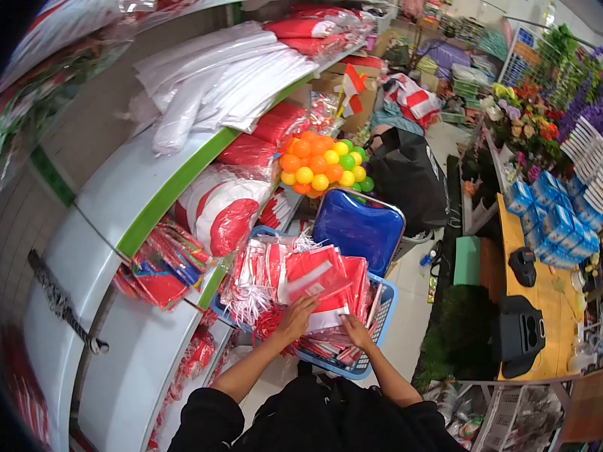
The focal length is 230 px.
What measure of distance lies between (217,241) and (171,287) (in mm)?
190

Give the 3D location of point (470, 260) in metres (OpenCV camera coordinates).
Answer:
(1.120, 0.230, 1.234)

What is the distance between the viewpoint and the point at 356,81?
3.413ft

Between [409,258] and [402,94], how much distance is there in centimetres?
156.8

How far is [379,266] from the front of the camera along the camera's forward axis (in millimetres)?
904

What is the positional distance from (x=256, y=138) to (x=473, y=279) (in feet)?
4.762

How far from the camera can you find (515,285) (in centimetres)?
69.0

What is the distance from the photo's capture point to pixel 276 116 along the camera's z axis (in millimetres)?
799

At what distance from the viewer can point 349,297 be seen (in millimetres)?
731

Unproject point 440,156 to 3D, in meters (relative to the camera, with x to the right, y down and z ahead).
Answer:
(1.563, -0.808, 2.212)

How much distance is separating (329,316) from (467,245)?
4.136 feet

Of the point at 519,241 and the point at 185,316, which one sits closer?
the point at 185,316

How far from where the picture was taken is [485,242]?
1.231 metres

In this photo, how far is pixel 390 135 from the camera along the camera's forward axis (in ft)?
2.908

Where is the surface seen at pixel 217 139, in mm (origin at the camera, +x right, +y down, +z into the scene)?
(-192, -193, 471)

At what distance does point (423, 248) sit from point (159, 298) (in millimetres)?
1593

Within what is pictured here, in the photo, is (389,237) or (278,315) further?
(389,237)

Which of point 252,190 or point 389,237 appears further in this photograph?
point 389,237

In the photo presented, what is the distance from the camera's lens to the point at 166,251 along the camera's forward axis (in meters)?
0.539

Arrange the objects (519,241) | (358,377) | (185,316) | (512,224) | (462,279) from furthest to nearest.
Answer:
(462,279) → (512,224) → (519,241) → (358,377) → (185,316)

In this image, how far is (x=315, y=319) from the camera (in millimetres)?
704

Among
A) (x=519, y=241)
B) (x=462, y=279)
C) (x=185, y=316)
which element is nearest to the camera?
(x=185, y=316)

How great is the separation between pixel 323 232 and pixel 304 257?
145mm
